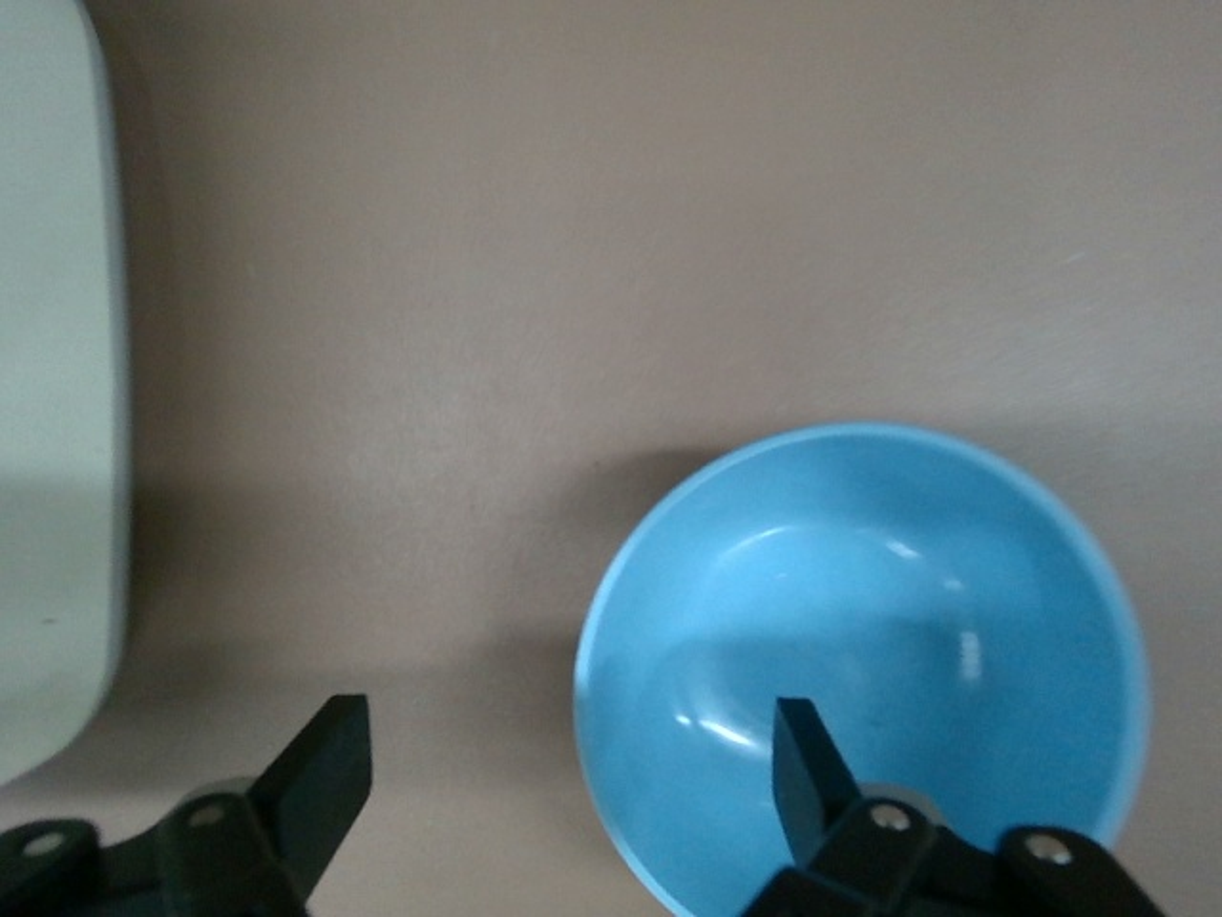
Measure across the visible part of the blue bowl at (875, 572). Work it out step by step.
True size: about 14.4 cm
Edges: (575, 709), (1126, 602)
Apparent size = sqrt((1126 - 575)^2 + (709 - 602)^2) = 561 px
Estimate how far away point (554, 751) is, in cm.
23.3
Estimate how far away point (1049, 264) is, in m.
0.229
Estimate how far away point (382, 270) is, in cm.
23.0
